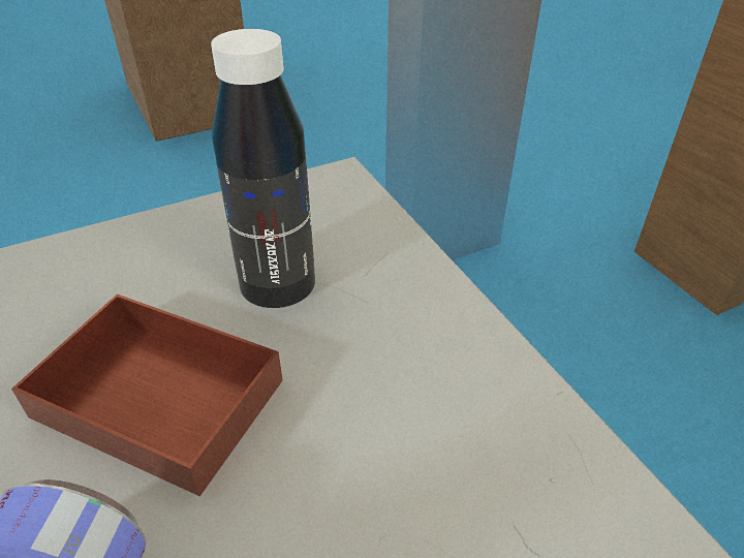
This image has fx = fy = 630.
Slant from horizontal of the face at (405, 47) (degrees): 90
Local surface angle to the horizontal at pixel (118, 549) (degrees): 68
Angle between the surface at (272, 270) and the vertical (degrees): 0
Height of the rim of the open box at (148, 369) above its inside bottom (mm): 20
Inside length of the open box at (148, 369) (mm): 94
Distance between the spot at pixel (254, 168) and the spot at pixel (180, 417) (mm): 120
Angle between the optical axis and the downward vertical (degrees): 49
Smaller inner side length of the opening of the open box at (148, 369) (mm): 65
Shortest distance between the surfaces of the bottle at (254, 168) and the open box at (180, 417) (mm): 40
